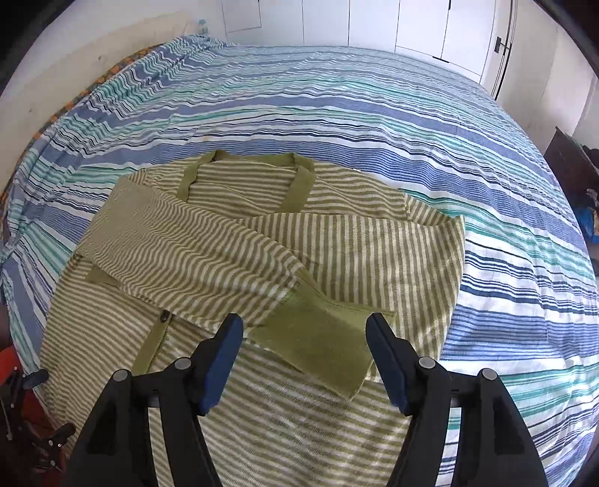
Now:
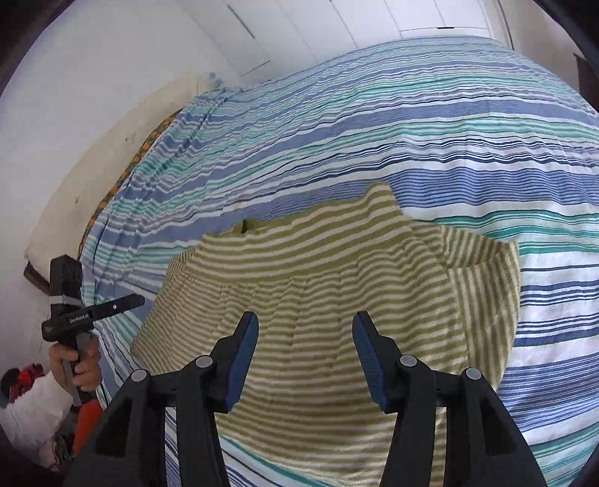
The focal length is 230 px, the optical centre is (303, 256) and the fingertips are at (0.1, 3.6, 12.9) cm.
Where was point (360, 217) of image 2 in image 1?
[336, 170]
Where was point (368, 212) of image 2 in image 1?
[344, 168]
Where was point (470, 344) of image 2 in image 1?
[426, 278]
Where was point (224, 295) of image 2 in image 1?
[180, 215]
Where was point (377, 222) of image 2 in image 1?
[351, 177]
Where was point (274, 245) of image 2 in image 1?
[246, 177]
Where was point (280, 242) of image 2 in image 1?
[253, 176]
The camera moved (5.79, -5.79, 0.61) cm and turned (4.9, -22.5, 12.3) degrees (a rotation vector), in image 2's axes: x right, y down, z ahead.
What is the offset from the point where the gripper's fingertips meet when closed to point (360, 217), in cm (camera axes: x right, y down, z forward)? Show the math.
In image 1: (336, 170)
Lens distortion: small
Without the rotation = (336, 170) rotated by (-4.9, 22.5, -12.3) degrees = (415, 167)
Disparity in x = 415 - 360 = 55 px
Pixels from centre = 415 - 303 = 112 px
Depth = (focal length × move right - pixels from centre × move ahead) / disparity = (230 × 5.79 - 112 × 0.61) / 55 = (1331.7 - 68.32) / 55 = 1263.38 / 55 = 23.0 cm
Right of the camera ≈ 5.9 cm
Down from the camera ≈ -4.1 cm
Offset = (right, down, depth) - fingertips = (5.9, -4.1, 23.0) - (0.1, 3.6, 12.9) = (5.8, -7.7, 10.1) cm
Between the fingers? no
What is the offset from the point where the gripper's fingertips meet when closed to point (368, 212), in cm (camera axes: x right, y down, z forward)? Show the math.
In image 1: (344, 168)
Lens distortion: small
Without the rotation = (344, 168) rotated by (-4.9, 22.5, -12.3) degrees = (424, 161)
Disparity in x = 424 - 368 = 56 px
Pixels from centre = 424 - 303 = 121 px
Depth = (focal length × move right - pixels from centre × move ahead) / disparity = (230 × 5.79 - 121 × 0.61) / 56 = (1331.7 - 73.81) / 56 = 1257.89 / 56 = 22.5 cm
Right of the camera ≈ 6.7 cm
Down from the camera ≈ -4.5 cm
Offset = (right, down, depth) - fingertips = (6.7, -4.5, 22.5) - (0.1, 3.6, 12.9) = (6.6, -8.1, 9.6) cm
Between the fingers? no
